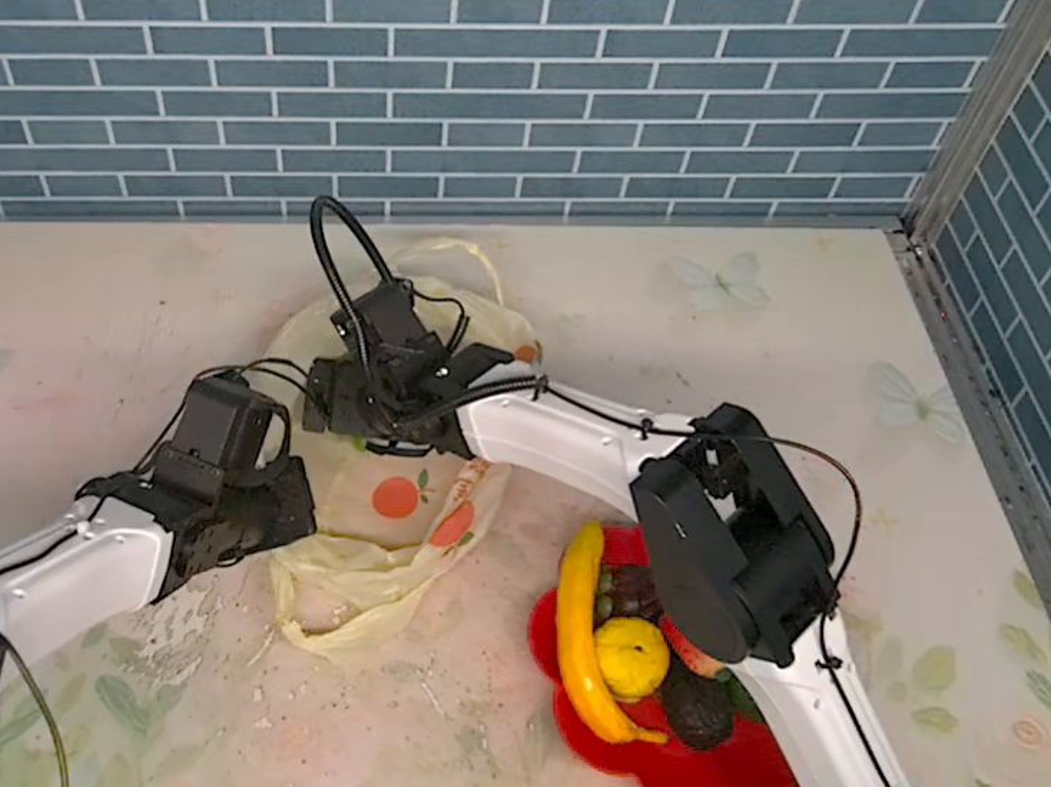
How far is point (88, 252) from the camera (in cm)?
122.0
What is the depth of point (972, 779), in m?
0.844
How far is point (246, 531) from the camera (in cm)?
78.5
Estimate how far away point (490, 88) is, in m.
1.121
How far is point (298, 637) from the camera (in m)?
0.863
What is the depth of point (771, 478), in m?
0.630
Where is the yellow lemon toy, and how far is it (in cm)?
(633, 656), 84.4 cm
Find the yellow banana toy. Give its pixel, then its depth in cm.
(577, 583), 87.2 cm
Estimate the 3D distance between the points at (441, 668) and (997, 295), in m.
0.736
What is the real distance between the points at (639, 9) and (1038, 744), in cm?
74.2
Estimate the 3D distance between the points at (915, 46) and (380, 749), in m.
0.875
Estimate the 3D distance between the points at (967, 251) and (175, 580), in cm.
99.4
